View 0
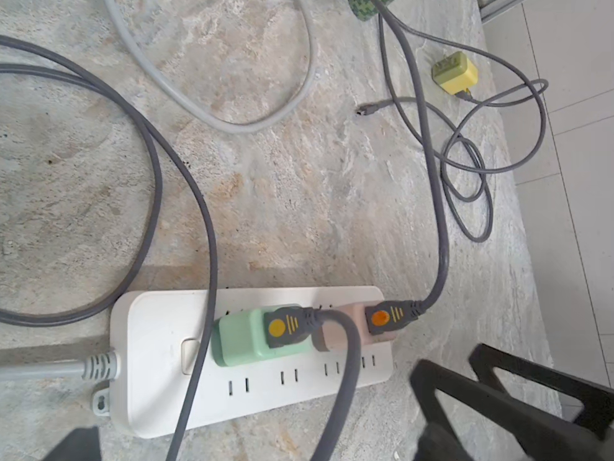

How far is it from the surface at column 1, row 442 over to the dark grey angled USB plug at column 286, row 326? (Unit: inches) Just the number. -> 5.8
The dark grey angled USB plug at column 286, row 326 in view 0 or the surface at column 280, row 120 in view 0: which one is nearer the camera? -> dark grey angled USB plug at column 286, row 326 in view 0
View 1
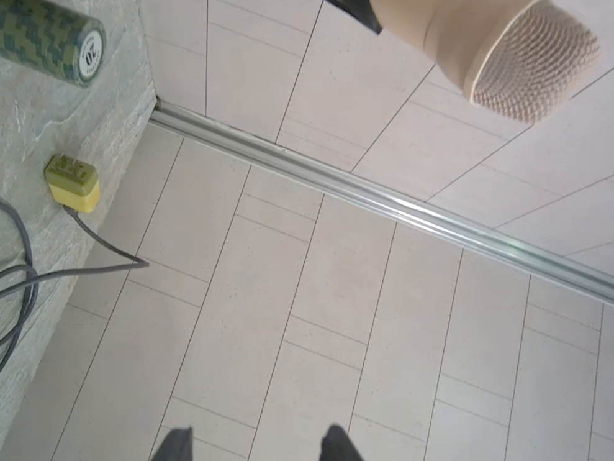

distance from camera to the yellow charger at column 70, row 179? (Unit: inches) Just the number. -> 13.5
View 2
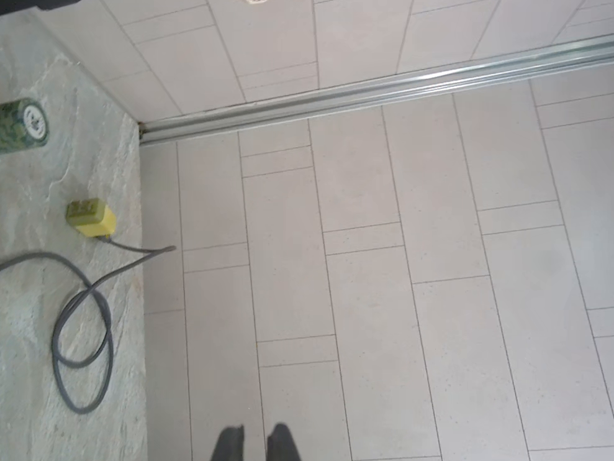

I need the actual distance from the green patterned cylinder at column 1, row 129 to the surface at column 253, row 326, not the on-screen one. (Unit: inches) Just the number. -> 18.6
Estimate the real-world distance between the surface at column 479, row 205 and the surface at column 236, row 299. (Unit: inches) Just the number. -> 16.6
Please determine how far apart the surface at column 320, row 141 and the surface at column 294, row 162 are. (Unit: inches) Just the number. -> 2.3
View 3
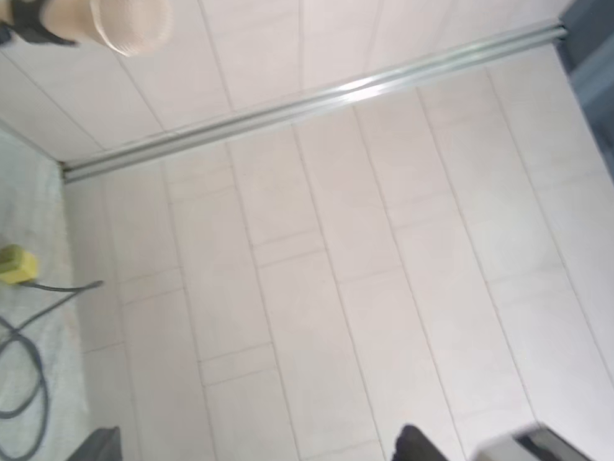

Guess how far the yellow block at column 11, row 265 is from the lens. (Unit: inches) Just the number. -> 17.5
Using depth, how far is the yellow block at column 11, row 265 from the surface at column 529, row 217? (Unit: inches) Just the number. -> 30.8
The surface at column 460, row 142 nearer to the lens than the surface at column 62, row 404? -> No
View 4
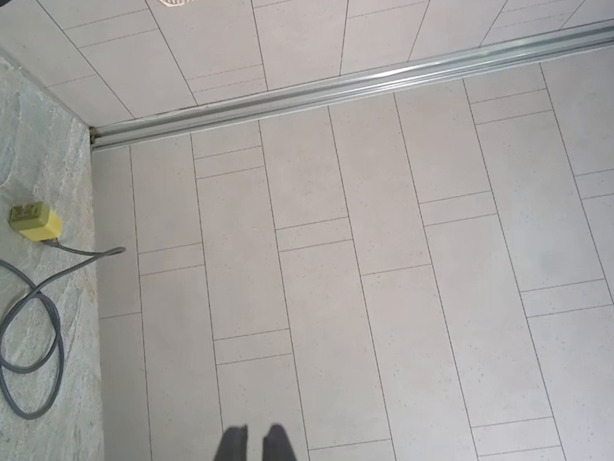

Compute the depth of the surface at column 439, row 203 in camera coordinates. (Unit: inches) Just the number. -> 28.9
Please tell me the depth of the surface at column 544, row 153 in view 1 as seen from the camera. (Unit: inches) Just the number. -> 20.2
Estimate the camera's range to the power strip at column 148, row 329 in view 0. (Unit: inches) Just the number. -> 8.7
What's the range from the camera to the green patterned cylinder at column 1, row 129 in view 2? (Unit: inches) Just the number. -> 11.9
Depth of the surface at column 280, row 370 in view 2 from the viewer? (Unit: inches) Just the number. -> 26.6
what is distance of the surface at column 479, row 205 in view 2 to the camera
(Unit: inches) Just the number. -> 27.9
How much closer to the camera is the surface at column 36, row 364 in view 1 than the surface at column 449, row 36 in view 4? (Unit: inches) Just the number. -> 8.6
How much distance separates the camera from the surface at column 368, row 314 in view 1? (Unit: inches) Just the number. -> 26.4
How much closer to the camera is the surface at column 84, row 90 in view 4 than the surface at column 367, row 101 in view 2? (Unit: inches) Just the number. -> 5.1
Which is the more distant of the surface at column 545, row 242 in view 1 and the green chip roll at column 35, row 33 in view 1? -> surface at column 545, row 242 in view 1
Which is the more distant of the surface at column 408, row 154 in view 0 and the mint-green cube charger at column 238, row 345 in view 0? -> surface at column 408, row 154 in view 0
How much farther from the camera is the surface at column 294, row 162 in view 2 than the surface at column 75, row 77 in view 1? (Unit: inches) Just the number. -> 20.0
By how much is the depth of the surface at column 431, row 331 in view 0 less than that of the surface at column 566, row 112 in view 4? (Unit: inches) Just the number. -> 12.3
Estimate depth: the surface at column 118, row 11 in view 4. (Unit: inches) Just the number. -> 18.9
